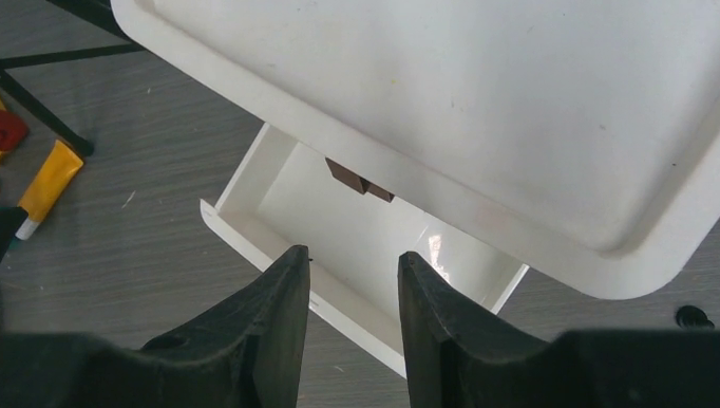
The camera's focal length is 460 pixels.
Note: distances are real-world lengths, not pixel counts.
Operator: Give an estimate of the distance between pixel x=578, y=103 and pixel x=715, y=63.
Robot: About 0.048 m.
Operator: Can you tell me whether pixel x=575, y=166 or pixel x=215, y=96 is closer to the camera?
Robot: Pixel x=575, y=166.
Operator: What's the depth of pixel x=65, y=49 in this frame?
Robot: About 0.536 m.
